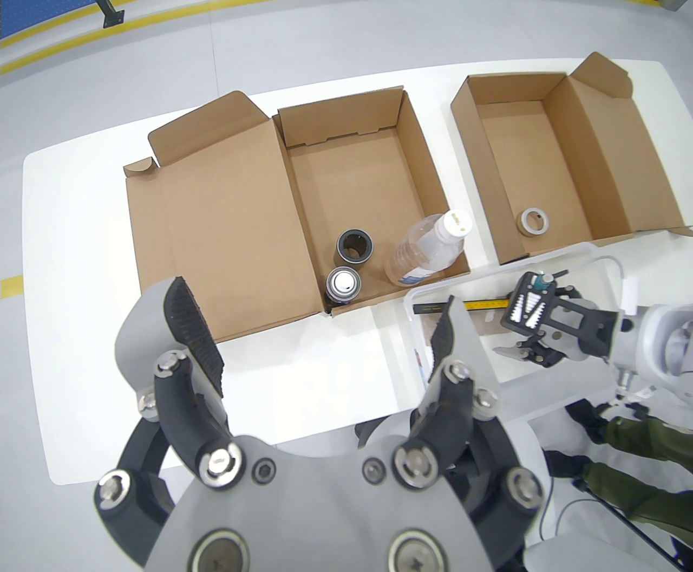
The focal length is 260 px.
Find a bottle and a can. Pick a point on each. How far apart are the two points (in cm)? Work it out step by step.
Bottle: at (422, 254), depth ~ 29.5 cm
Can: at (342, 283), depth ~ 32.0 cm
Gap across the image ~ 9.6 cm
Depth gap = 32.0 - 29.5 = 2.5 cm
Straight-line distance = sqrt(gap across the image**2 + depth gap**2) = sqrt(9.6**2 + 2.5**2) = 9.9 cm
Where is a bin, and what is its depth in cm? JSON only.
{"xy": [612, 266], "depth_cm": 44.4}
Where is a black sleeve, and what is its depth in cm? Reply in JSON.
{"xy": [354, 246], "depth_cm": 38.6}
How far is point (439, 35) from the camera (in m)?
1.453
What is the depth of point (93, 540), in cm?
101.4
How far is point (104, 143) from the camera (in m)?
0.443
